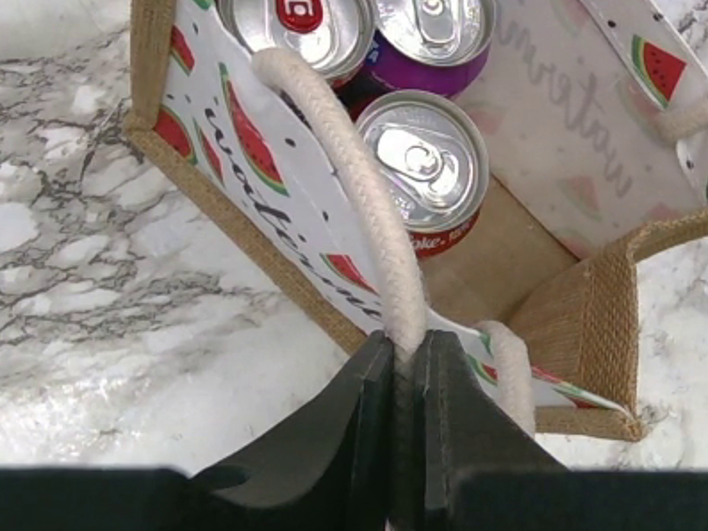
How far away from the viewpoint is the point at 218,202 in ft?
1.072

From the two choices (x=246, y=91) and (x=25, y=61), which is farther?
(x=25, y=61)

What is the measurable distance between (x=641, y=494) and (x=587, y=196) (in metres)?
0.331

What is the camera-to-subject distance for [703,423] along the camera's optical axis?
1.291 ft

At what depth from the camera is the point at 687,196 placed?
0.277m

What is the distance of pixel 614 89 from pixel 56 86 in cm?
25.6

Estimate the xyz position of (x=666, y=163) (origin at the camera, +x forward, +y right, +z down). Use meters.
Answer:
(0.283, 0.133, -0.044)

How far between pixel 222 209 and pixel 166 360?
0.073 meters

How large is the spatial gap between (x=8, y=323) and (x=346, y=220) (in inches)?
7.23

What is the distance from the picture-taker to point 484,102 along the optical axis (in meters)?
0.355

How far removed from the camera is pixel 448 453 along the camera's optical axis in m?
0.081

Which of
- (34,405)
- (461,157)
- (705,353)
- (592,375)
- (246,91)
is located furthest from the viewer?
(705,353)

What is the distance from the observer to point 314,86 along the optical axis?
171mm

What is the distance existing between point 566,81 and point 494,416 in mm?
256

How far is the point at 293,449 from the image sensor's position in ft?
0.277

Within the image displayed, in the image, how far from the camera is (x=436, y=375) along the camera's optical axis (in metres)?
0.112

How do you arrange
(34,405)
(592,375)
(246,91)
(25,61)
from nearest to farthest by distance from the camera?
(246,91)
(592,375)
(34,405)
(25,61)

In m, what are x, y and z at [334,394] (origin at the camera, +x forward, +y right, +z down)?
(0.105, -0.003, 0.019)

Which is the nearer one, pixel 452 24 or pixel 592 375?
pixel 592 375

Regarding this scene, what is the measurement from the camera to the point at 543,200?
1.227ft

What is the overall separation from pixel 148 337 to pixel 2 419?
0.214 ft

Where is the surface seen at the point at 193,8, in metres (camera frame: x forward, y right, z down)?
(0.214, -0.047, -0.077)

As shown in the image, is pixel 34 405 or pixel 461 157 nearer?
pixel 461 157
